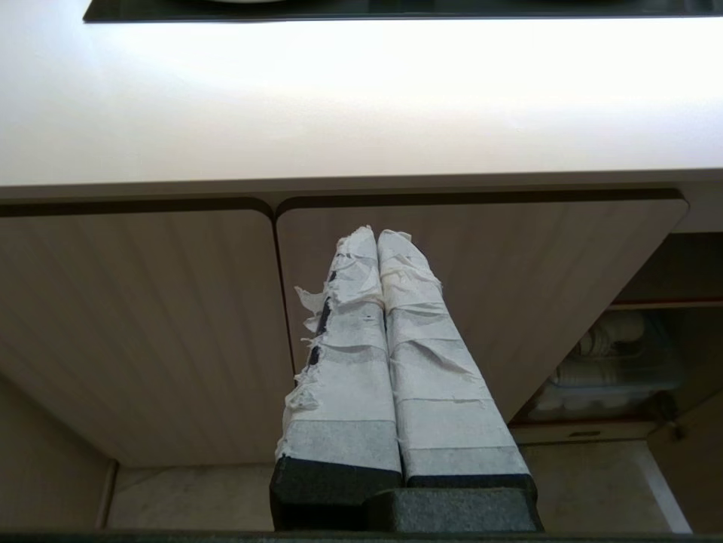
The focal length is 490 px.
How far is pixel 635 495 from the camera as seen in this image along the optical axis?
3.927 ft

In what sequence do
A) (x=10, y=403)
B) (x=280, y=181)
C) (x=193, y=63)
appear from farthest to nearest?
(x=10, y=403), (x=193, y=63), (x=280, y=181)

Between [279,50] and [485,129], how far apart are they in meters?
0.257

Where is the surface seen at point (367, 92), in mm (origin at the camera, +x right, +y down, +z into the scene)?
(5, -189, 521)

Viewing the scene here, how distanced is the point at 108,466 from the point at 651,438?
1.302 m

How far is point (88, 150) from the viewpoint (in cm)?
45.2

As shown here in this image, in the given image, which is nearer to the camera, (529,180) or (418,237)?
(529,180)

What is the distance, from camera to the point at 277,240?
1.679 ft

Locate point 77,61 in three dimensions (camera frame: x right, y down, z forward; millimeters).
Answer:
(-324, -239, 542)

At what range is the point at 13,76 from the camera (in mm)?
520

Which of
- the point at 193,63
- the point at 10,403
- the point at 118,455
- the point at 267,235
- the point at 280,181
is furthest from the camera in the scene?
the point at 118,455

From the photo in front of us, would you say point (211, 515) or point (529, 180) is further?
point (211, 515)

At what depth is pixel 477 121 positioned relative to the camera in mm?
500

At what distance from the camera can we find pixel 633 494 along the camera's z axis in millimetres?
1197

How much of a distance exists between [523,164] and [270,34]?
1.118ft

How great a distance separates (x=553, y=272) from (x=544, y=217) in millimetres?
107

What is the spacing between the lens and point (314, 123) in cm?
48.8

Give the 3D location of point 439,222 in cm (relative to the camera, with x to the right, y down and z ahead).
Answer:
(7.8, -4.9, 50.3)

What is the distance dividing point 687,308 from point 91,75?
1.158 meters

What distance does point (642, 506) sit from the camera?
46.51 inches

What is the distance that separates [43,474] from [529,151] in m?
0.986

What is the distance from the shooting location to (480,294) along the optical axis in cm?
61.8

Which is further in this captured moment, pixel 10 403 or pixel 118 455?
pixel 118 455
